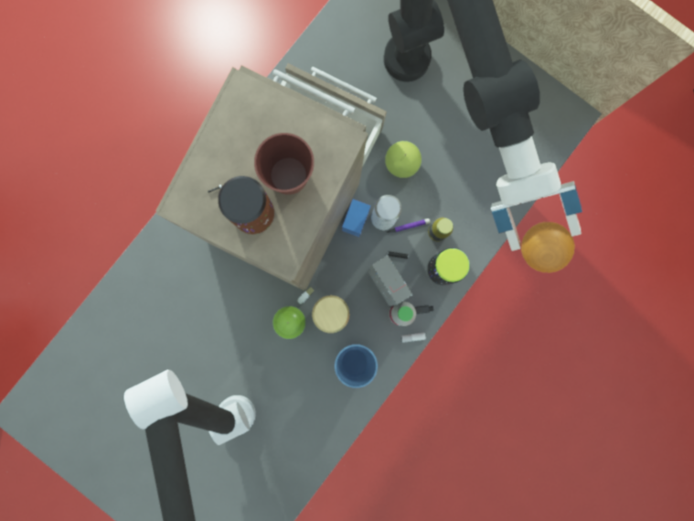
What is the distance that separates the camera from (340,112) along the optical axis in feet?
4.399

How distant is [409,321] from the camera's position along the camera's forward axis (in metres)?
1.266

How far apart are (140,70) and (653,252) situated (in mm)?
1896

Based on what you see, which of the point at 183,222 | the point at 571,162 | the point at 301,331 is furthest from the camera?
the point at 571,162

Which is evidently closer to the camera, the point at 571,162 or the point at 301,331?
the point at 301,331

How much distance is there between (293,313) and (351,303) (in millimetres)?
136

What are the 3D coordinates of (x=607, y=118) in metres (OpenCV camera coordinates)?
(0.918, -0.499, 2.220)

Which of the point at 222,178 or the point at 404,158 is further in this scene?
the point at 404,158

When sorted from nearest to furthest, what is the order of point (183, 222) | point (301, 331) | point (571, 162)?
point (183, 222), point (301, 331), point (571, 162)

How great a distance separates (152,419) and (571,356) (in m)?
1.648

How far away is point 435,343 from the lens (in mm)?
2143

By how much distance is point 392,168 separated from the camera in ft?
4.358

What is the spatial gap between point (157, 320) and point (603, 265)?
5.051ft

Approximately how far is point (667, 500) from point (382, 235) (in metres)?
1.507

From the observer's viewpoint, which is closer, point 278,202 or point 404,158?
point 278,202

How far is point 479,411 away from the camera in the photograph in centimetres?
212.6

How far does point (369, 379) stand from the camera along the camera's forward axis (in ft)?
4.064

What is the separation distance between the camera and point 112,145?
2.182 meters

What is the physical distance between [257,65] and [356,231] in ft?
3.777

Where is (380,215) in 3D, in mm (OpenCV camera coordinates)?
(66, -88, 1237)

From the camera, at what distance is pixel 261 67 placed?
2214 mm

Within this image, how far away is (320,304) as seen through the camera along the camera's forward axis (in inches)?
48.98

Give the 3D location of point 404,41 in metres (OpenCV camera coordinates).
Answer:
(0.110, -0.419, 1.208)
